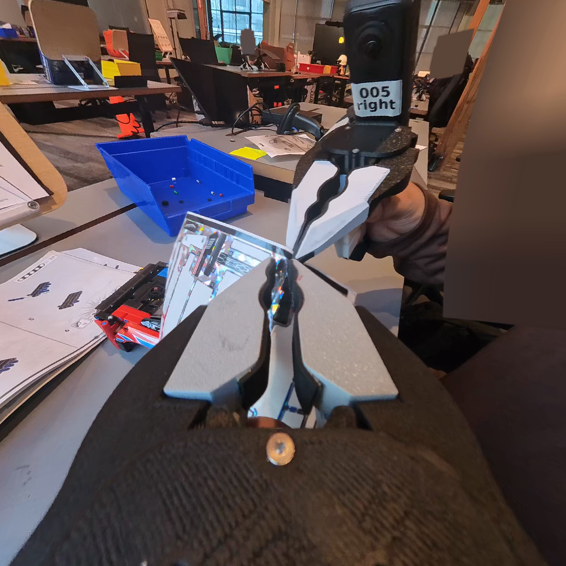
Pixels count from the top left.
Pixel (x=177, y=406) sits 6 cm from the camera.
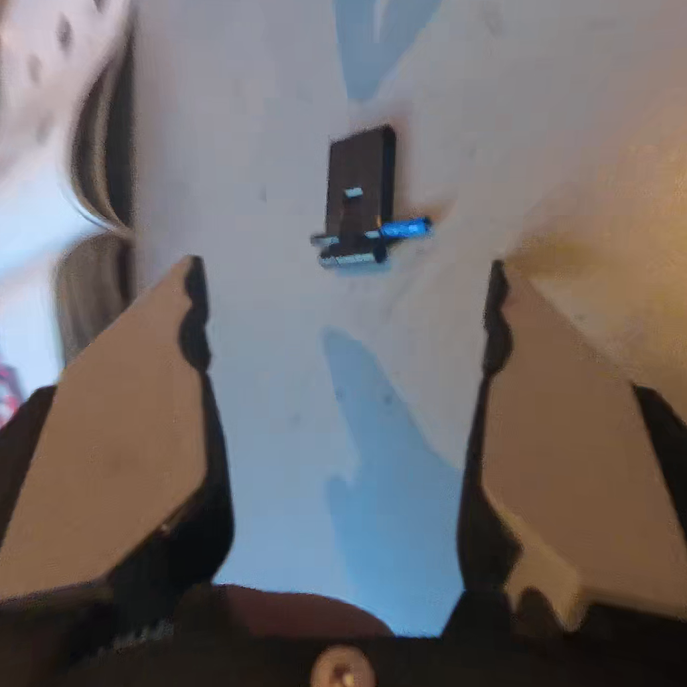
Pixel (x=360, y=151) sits 18 cm from the camera.
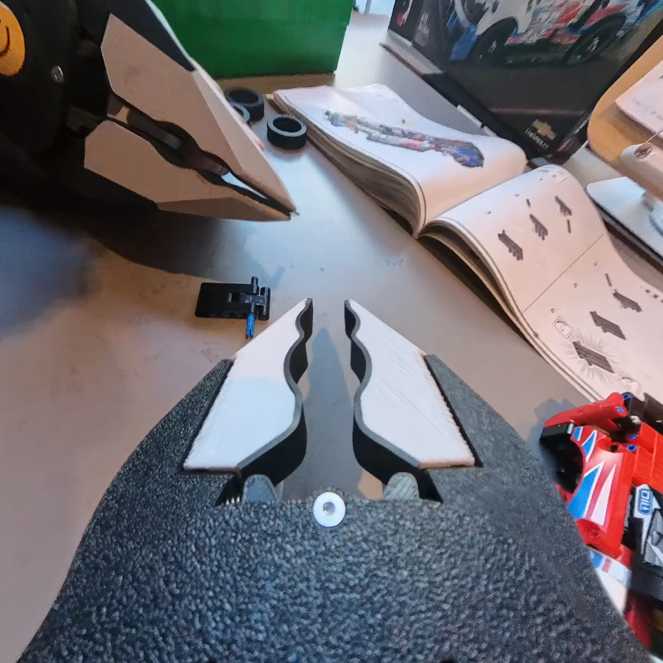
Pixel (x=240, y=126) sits 12 cm from the camera.
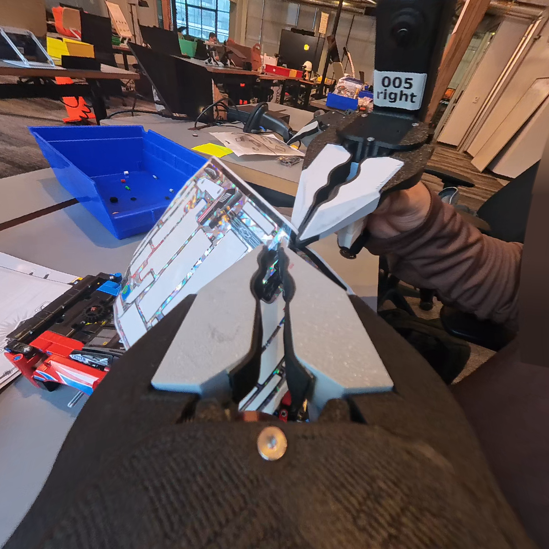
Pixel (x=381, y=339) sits 8 cm from the camera.
